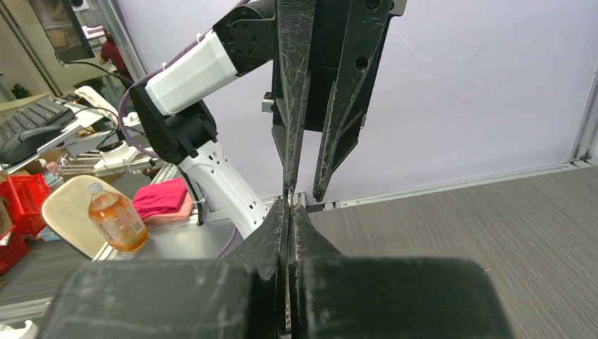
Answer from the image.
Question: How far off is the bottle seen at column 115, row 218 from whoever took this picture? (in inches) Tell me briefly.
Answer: Looks like 29.5 in.

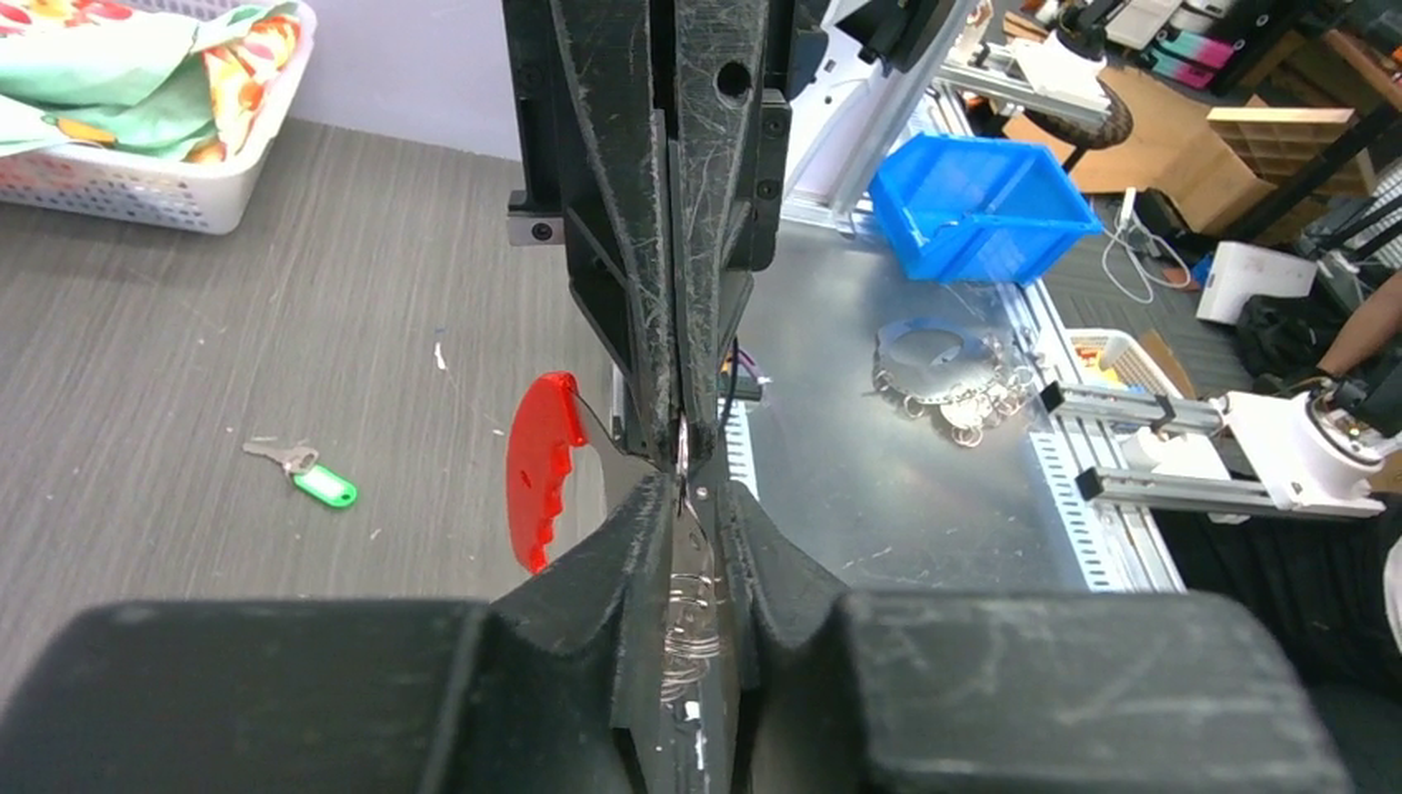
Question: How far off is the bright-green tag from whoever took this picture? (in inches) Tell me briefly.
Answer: Looks like 20.5 in.

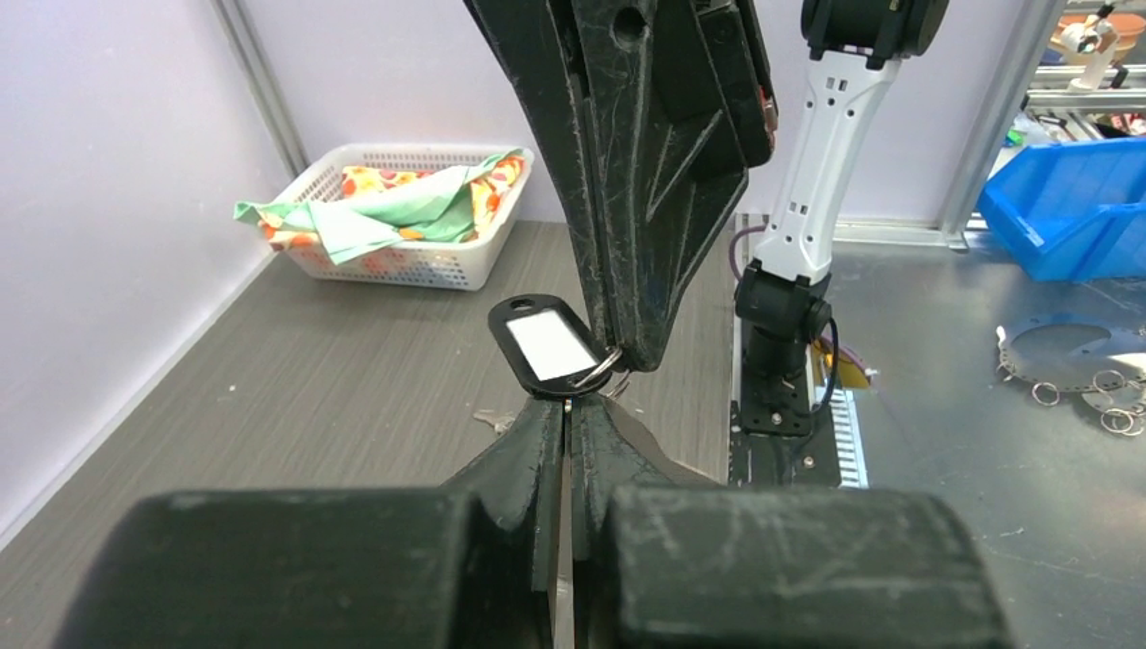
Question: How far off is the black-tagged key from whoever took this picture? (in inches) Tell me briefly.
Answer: Looks like 5.5 in.

